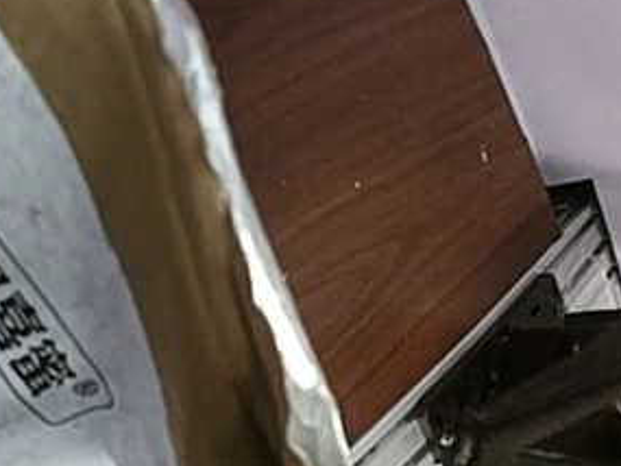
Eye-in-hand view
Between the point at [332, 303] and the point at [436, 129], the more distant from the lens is the point at [436, 129].
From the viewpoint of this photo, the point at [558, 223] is 0.669 m away.
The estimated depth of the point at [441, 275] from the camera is 0.538 m.
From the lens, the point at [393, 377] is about 0.497 m away.
